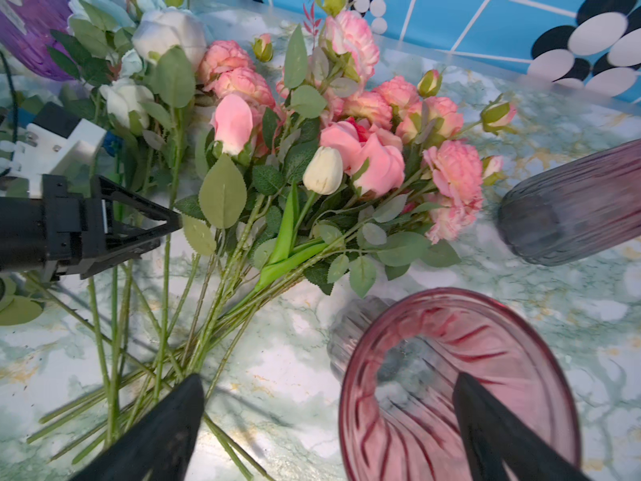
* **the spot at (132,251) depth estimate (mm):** 279
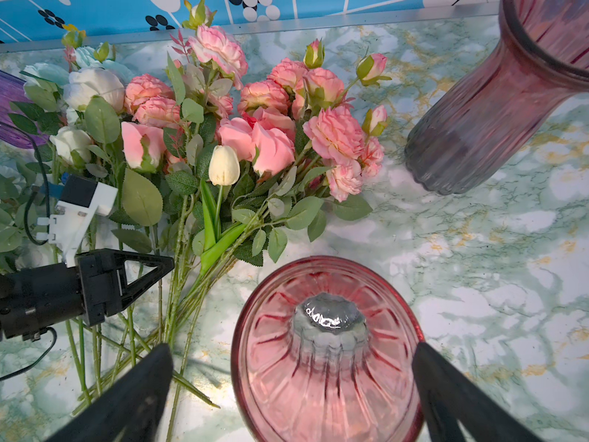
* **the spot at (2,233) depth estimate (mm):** 369
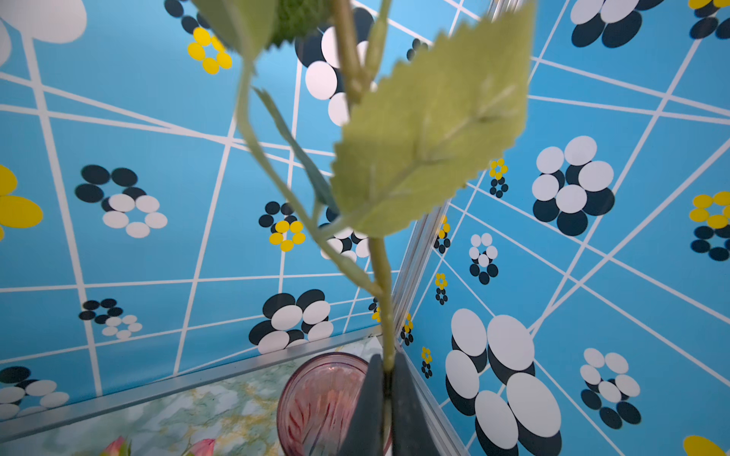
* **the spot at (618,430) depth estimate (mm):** 295
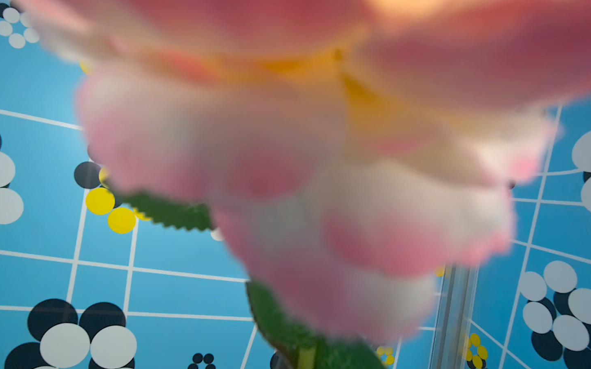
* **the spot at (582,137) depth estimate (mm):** 317
